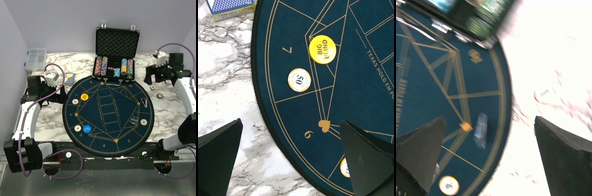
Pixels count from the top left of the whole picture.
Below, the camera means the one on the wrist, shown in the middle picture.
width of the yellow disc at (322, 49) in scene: 5 cm.
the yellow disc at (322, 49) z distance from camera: 29 cm.
